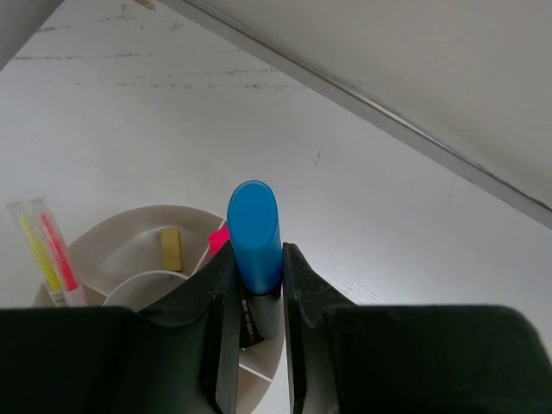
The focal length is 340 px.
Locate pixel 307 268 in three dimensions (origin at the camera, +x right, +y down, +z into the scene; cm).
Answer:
(0.9, 1.8, 10.9)

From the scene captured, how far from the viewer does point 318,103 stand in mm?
353

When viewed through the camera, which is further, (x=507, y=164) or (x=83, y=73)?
(x=507, y=164)

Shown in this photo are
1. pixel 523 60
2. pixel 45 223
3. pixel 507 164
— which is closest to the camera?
pixel 45 223

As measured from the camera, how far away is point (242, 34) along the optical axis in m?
0.366

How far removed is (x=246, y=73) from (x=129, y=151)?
14.0 cm

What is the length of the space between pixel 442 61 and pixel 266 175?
188 mm

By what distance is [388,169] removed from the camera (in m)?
0.352

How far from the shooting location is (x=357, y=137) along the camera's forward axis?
35.3 cm

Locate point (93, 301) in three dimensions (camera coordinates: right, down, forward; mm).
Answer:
(-108, 52, 196)

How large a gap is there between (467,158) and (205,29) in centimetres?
32.0

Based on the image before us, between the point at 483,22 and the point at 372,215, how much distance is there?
0.180m

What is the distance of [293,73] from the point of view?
1.187ft

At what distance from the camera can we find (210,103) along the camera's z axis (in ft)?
1.091

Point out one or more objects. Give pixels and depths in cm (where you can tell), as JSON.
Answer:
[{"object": "round white bowl", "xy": [112, 235], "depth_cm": 23.0}, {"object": "pink cap", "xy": [218, 239]}, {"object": "blue cap", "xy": [254, 226], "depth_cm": 10.4}, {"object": "thin yellow pen", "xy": [34, 253], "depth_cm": 18.0}, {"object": "thin pink pen", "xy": [56, 253], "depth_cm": 18.0}, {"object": "small tan block", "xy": [172, 247], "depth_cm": 25.4}]

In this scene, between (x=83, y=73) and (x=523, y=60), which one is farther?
(x=83, y=73)

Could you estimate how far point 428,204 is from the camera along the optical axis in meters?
0.351

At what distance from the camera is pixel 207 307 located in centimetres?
8.0
